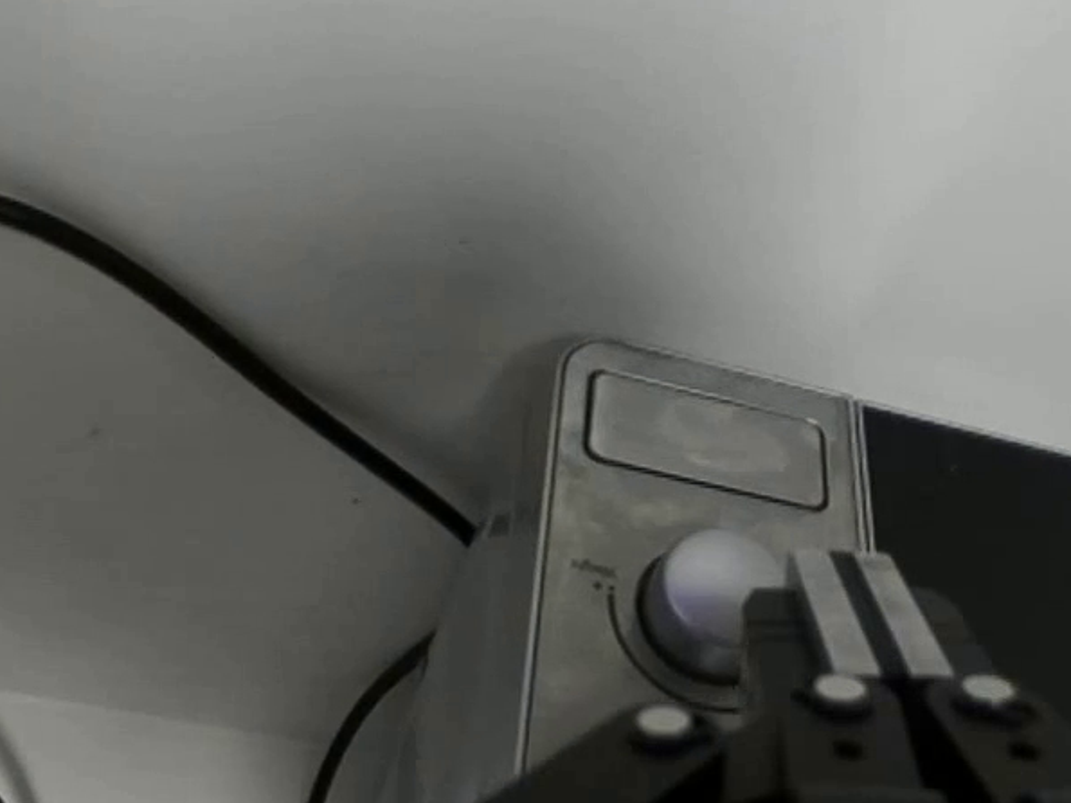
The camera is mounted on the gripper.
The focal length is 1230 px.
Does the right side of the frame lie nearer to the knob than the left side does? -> Yes
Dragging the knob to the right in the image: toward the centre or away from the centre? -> Away from the centre
